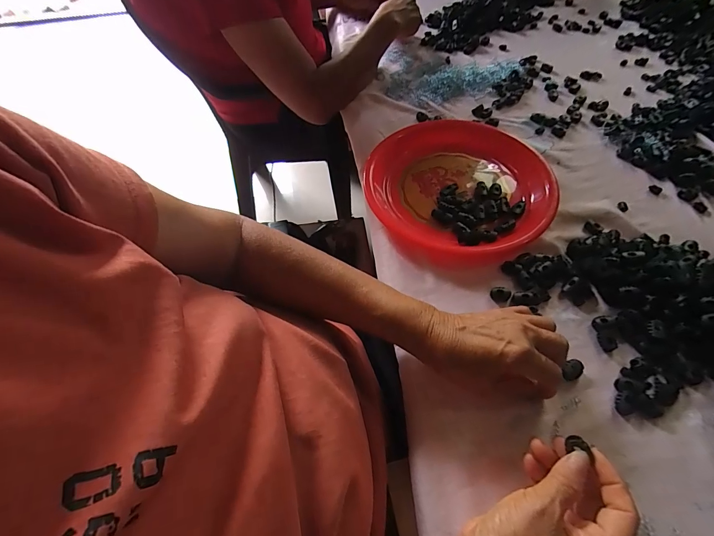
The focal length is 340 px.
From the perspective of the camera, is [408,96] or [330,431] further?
[408,96]

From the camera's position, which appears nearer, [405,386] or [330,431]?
[330,431]

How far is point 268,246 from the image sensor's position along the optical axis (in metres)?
0.337

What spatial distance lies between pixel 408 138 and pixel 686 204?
391 mm

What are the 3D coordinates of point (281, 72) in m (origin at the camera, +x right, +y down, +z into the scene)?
(-0.141, -0.365, 0.643)

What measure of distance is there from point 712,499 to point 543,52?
2.463 ft

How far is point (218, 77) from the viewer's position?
68.5cm

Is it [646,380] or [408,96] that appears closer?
[646,380]

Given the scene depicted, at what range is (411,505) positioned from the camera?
312mm

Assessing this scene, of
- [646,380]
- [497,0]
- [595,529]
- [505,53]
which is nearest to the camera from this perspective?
[595,529]

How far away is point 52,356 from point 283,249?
0.667ft

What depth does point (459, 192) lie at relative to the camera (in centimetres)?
48.5

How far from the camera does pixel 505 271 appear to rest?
420 mm

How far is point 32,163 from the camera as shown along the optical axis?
18.1 centimetres

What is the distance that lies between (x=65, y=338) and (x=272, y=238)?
0.649 feet

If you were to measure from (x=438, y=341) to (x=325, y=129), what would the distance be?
2.053ft

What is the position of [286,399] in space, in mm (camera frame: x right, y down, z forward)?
(-55, 102, 267)

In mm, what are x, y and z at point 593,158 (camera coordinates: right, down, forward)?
(359, -167, 522)

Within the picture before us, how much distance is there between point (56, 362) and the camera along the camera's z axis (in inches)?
6.01

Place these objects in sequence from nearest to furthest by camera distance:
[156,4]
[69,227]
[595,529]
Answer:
[69,227], [595,529], [156,4]

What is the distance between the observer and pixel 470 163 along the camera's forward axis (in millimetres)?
525

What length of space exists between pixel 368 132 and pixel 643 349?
1.556 feet

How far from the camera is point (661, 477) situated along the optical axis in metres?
0.301
